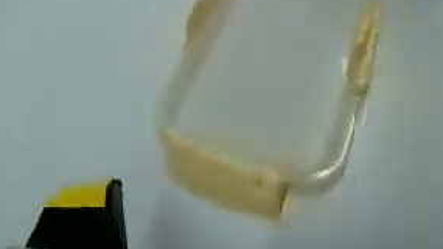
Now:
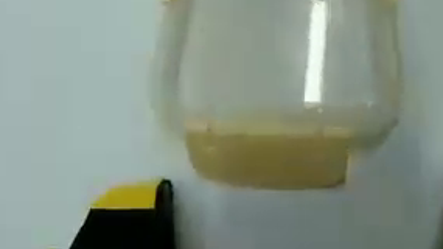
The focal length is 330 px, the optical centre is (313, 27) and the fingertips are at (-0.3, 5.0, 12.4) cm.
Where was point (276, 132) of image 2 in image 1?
[225, 162]
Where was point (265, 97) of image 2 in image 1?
[237, 134]
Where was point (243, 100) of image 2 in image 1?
[220, 133]
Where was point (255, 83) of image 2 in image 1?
[235, 122]
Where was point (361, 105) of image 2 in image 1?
[304, 157]
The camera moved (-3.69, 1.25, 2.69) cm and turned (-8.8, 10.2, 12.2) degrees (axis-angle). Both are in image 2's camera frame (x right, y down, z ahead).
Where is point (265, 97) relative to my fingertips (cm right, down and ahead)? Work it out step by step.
Match in image 1: (237, 134)
Lens distortion: small
Without the rotation = (237, 134) rotated by (8.8, -10.2, -12.2) degrees = (197, 104)
Disparity in x = 197 - 265 = -68 px
Pixels from centre = 197 - 313 = -116 px
Depth = (focal length * move right - pixels from centre * move ahead) / disparity = (330 * (-3.69) - (-116) * 2.69) / (-68) = (-1217.7 - (-312.04)) / (-68) = -905.66 / (-68) = 13.3 cm
Right of the camera = (x - centre x) * depth / focal length = (265 - 313) * 13.3 / 330 = -1.9 cm
Down from the camera = (y - centre y) * depth / focal length = (97 - 27) * 13.3 / 330 = 2.8 cm
From the fingertips = (right, down, depth) - fingertips = (-1.9, 2.8, 13.3) - (-0.3, 5.0, 12.4) = (-1.6, -2.2, 0.9) cm
If I closed now, would that point be between the fingertips? no
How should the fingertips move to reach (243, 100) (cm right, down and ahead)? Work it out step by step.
Match in image 1: (220, 133)
Lens distortion: significant, but it mostly cancels in the depth
Without the rotation = (220, 133) rotated by (8.8, -10.2, -12.2) degrees = (179, 108)
Disparity in x = 179 - 243 = -64 px
Pixels from centre = 179 - 313 = -134 px
Depth = (focal length * move right - pixels from centre * move ahead) / disparity = (330 * (-3.69) - (-134) * 2.69) / (-64) = (-1217.7 - (-360.46)) / (-64) = -857.24 / (-64) = 13.4 cm
Right of the camera ≈ -3.0 cm
Down from the camera ≈ 3.1 cm
From the fingertips = (right, down, depth) - fingertips = (-3.0, 3.1, 13.4) - (-0.3, 5.0, 12.4) = (-2.7, -1.9, 1.0) cm
If I closed now, would that point be between the fingertips? no
